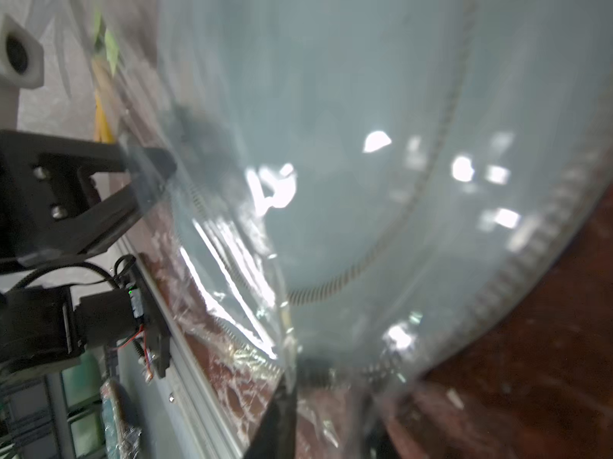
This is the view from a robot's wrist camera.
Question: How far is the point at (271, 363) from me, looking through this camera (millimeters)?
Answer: 137 mm or so.

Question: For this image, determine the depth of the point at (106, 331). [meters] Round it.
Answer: About 0.32 m from the camera.

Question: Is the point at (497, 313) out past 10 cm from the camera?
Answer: No.

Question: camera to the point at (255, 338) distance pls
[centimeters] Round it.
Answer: Close to 14 cm.

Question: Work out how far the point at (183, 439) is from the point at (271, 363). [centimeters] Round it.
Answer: They're about 25 cm apart.

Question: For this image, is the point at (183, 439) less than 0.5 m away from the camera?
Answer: Yes.

